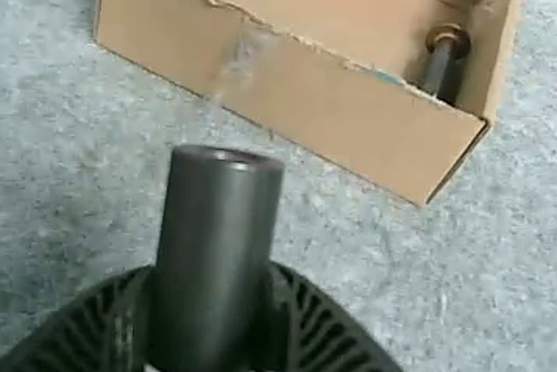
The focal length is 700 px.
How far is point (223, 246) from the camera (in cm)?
10.9
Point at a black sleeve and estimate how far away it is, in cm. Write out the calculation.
Position in the image: (217, 227)
Endpoints: (156, 257), (267, 273)
Size in the image = sqrt((267 - 156)^2 + (273 - 257)^2) = 112 px
Real size ≈ 1.8 cm
Depth = focal length * real size / size in the image = 700 * 1.8 / 112 = 11.2 cm
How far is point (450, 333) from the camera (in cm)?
23.9
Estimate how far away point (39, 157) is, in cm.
24.1
